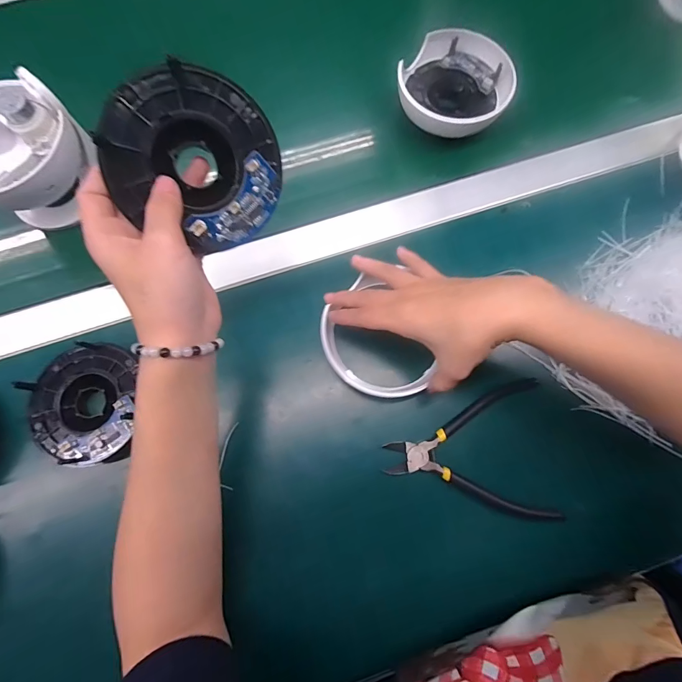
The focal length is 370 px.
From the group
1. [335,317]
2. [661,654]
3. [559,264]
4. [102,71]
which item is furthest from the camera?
[102,71]

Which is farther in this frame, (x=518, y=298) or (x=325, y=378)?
(x=325, y=378)

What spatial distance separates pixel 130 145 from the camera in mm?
215

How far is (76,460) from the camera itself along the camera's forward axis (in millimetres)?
295

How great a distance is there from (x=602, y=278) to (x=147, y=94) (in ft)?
1.331

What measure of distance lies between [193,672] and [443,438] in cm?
23.6

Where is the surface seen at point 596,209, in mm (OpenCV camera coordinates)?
(261, -134, 377)

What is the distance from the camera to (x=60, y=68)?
0.561 metres

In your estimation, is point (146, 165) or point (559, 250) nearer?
point (146, 165)

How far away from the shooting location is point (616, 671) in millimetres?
182

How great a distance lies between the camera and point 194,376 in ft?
0.750

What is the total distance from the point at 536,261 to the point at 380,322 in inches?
7.83

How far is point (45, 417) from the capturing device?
12.44 inches

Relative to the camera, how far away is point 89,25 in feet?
1.807

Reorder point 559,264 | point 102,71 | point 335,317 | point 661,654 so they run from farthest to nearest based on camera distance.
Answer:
point 102,71 > point 559,264 > point 335,317 > point 661,654

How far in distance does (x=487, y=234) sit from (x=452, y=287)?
0.148m

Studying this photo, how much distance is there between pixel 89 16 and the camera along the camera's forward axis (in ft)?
1.798

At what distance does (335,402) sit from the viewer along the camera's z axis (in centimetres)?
33.8

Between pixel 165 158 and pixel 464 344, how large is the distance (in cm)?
22.5

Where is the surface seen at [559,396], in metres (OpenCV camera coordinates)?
(0.220, 0.056, 0.372)

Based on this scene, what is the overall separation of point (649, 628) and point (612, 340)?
155 mm

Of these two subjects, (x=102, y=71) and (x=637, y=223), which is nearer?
(x=637, y=223)

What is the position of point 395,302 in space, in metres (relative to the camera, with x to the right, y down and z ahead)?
(0.043, -0.030, 0.289)
